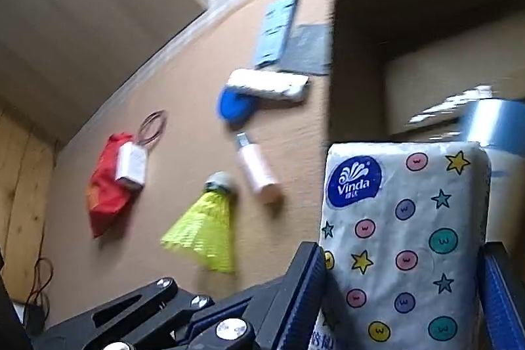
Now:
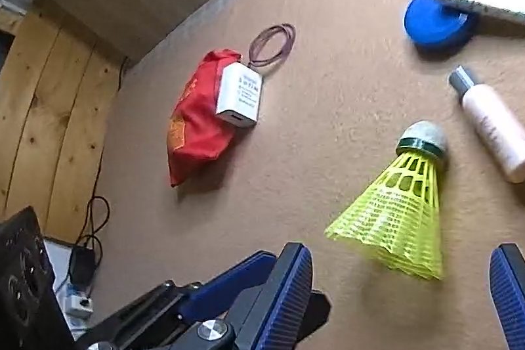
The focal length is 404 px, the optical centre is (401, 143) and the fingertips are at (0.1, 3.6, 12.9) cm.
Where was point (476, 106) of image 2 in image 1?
[243, 158]
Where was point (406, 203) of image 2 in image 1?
[208, 224]
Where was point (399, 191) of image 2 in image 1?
[204, 216]
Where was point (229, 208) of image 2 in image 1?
[130, 251]
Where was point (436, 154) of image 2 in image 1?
[225, 192]
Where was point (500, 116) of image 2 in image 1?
[254, 162]
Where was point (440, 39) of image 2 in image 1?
[234, 116]
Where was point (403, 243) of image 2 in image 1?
[207, 249]
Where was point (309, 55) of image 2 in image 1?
[175, 133]
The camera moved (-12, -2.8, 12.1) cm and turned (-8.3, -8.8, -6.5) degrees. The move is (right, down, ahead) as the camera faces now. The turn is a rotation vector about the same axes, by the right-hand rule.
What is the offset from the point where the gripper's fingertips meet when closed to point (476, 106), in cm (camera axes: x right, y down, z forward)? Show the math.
In image 1: (243, 158)
Lens distortion: too large to triangulate
Depth by eye ≈ 21.4 cm
Right of the camera = (x - centre x) × depth / focal length = (476 - 401) × 21.4 / 404 = 4.0 cm
Down from the camera = (y - centre y) × depth / focal length = (106 - 143) × 21.4 / 404 = -2.0 cm
Offset = (right, down, depth) - fingertips = (4.0, -2.0, 21.4) - (0.1, 3.6, 12.9) = (3.9, -5.6, 8.5) cm
Between the fingers? no
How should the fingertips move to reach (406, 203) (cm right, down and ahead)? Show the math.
In image 1: (208, 224)
Lens distortion: too large to triangulate
Depth by eye ≈ 19.9 cm
Right of the camera = (x - centre x) × depth / focal length = (406 - 401) × 19.9 / 404 = 0.2 cm
Down from the camera = (y - centre y) × depth / focal length = (203 - 143) × 19.9 / 404 = 3.0 cm
Offset = (right, down, depth) - fingertips = (0.2, 3.0, 19.9) - (0.1, 3.6, 12.9) = (0.1, -0.6, 7.0) cm
Between the fingers? no
